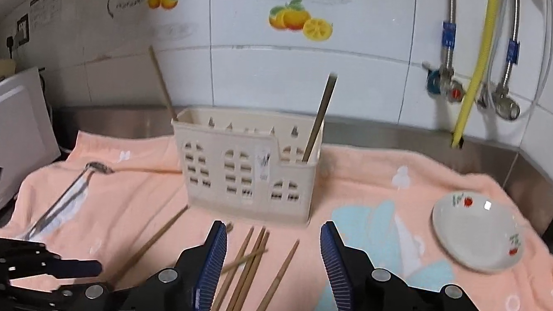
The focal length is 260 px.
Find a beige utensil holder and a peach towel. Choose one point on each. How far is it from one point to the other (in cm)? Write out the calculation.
Beige utensil holder: pixel (249, 168), depth ~ 31.5 cm
Peach towel: pixel (376, 180), depth ~ 42.3 cm
Difference in the image plane ~ 21.2 cm
Depth difference = 42.3 - 31.5 = 10.8 cm
Straight-line distance = sqrt(difference in the image plane**2 + depth difference**2) = sqrt(21.2**2 + 10.8**2) = 23.8 cm
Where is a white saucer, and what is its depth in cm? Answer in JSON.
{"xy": [478, 232], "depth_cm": 30.8}
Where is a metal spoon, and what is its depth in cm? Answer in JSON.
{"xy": [99, 167], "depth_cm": 41.6}
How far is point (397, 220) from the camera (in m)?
0.36
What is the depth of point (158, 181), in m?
0.43
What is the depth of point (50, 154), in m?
0.46
